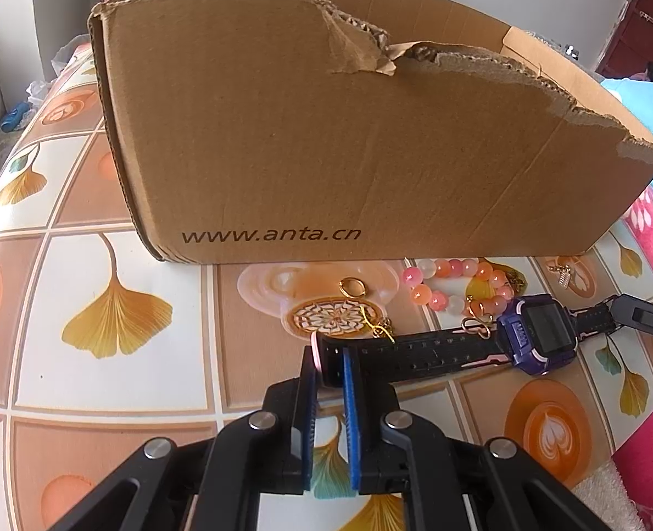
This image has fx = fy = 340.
- How far is the surface at (155, 383) from where the picture was taken? (Unit: millimetres)
- Depth: 113mm.
- How far is the surface at (261, 352) from where the picture was taken? (Unit: millimetres)
- Depth: 131mm.
- How far is the surface at (520, 99) from where the picture was taken? (Unit: millimetres)
- Depth: 94mm.
- How far is the surface at (263, 104) from where the picture was taken? (Unit: millimetres)
- Depth: 89mm.
- How far is the surface at (455, 271) from where the picture was taken? (Unit: millimetres)
- Depth: 168mm.
